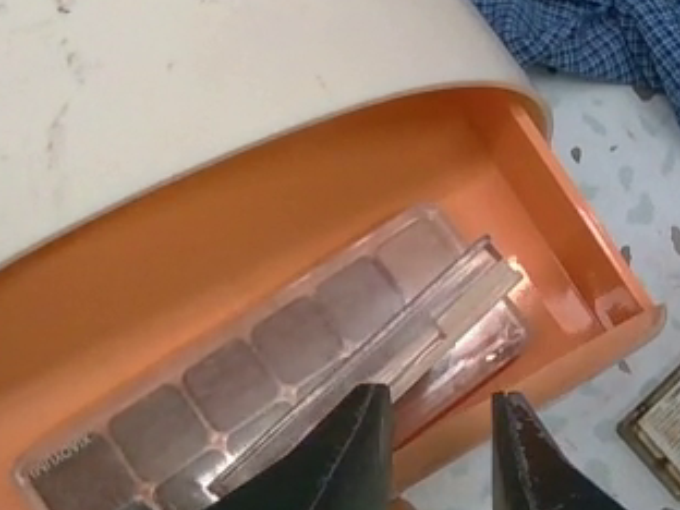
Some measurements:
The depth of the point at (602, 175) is 468 mm.
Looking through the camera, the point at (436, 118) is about 263 mm away.
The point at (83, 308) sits 241 mm from the camera.
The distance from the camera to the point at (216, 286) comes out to 244 mm.
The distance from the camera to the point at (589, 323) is 235 mm.
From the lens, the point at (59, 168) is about 176 mm away.
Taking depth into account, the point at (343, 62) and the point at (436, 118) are 77 mm apart.
